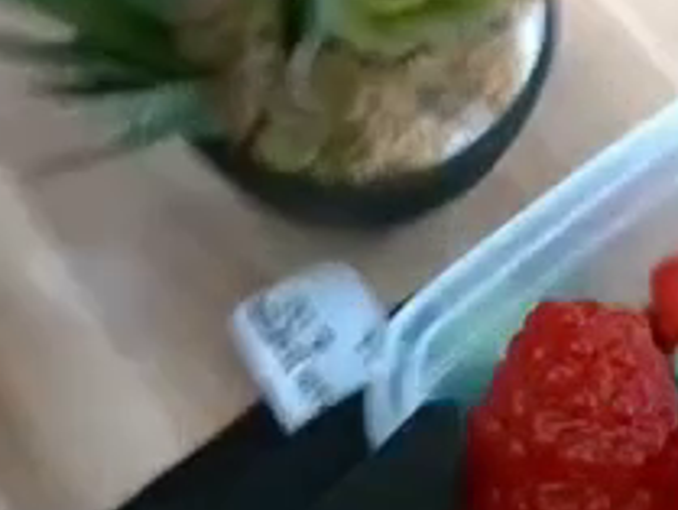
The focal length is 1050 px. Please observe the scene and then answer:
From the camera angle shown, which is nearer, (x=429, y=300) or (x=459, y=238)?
(x=429, y=300)

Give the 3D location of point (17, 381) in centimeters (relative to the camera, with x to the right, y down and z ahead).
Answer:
(-8.3, 3.3, 28.9)

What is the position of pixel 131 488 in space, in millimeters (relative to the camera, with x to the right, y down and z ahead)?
(-51, 59, 276)

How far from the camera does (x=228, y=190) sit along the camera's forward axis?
30.8 cm

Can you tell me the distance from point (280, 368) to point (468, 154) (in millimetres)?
77

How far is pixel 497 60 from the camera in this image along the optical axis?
0.824 ft

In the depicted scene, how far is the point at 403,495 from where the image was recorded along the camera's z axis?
82 mm

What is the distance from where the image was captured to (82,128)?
0.318 metres

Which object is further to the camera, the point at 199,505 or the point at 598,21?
the point at 598,21

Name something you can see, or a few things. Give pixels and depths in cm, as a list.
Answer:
- red strawberry [572,443]: 9.6 cm
- round pot [397,190]: 24.8 cm

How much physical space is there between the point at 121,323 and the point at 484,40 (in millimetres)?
124

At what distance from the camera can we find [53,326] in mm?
295

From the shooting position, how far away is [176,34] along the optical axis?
21.8 cm

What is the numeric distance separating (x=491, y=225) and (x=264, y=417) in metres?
0.082

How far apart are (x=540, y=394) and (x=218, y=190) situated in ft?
0.712

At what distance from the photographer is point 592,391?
99 millimetres

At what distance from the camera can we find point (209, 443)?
27.8 centimetres

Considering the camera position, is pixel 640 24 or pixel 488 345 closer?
pixel 488 345
